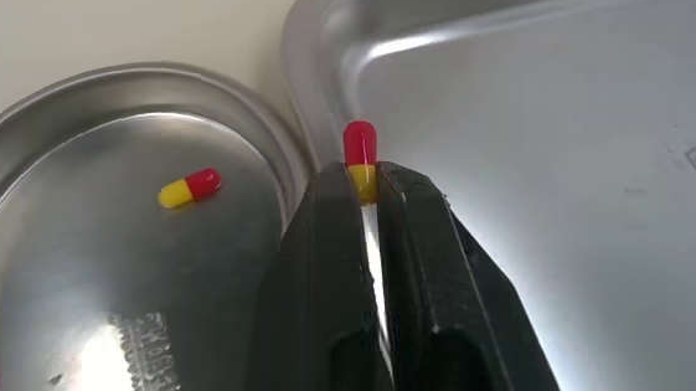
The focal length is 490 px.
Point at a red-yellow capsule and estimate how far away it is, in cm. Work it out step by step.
Pixel: (202, 183)
Opposite edges: (161, 202), (220, 176)
Size in the image = sqrt((220 - 161)^2 + (202 - 176)^2) = 64 px
Actual size ≈ 2.1 cm
Distance = focal length * actual size / size in the image = 490 * 2.1 / 64 = 16.1 cm
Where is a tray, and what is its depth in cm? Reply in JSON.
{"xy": [53, 247], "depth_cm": 15.6}
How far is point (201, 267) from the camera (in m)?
0.16
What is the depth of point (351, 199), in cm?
7.9
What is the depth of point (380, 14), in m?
0.19
